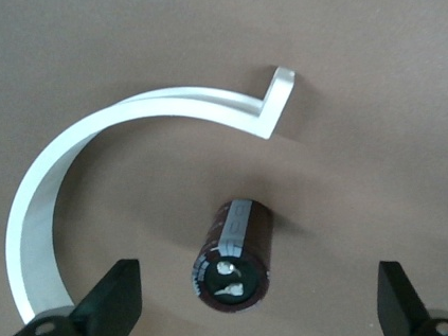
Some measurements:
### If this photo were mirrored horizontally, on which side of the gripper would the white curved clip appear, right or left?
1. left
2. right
2

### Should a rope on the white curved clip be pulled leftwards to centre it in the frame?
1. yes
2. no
2

